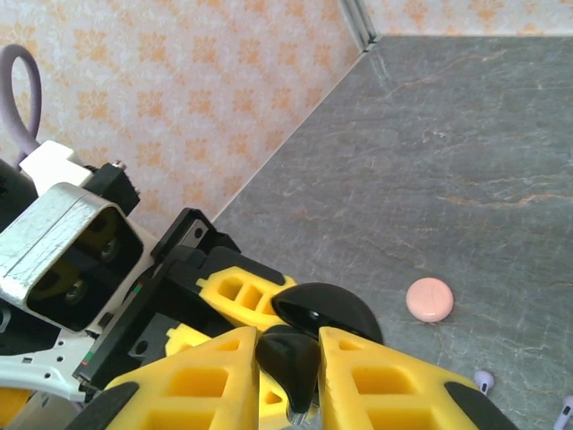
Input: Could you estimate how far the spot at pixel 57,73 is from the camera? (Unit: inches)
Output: 21.4 inches
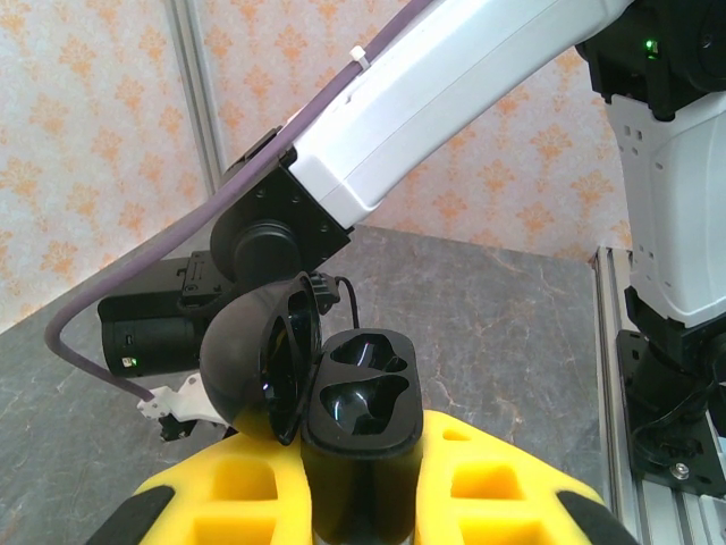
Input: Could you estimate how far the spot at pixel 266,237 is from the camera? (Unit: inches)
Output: 8.4 inches
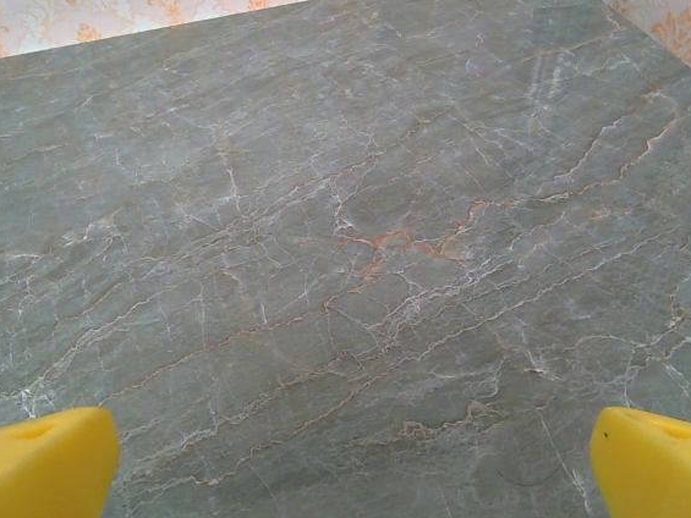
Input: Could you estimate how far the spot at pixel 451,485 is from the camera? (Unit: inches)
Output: 5.8 inches
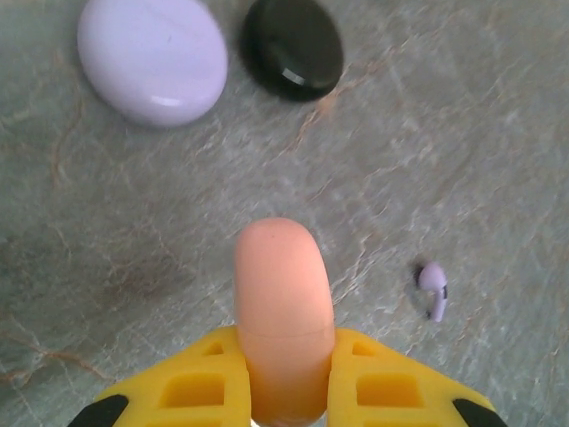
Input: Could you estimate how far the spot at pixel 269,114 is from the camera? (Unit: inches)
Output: 6.8 inches
